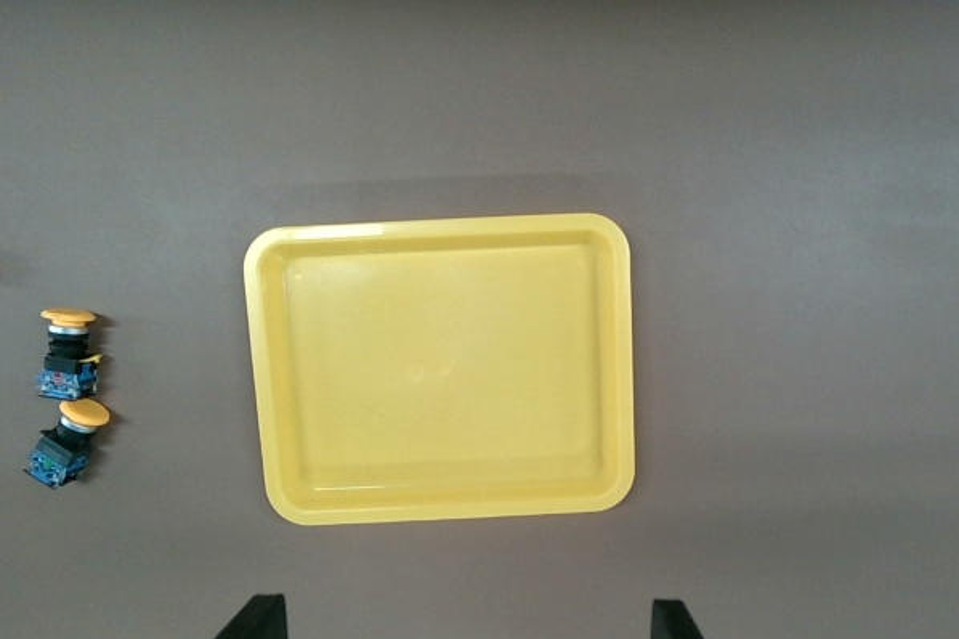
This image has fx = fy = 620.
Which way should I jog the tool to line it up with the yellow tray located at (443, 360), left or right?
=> Left.
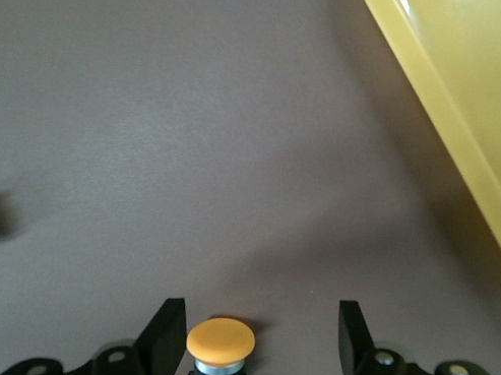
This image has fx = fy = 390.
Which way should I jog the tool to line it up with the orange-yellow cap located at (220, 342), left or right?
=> Left.
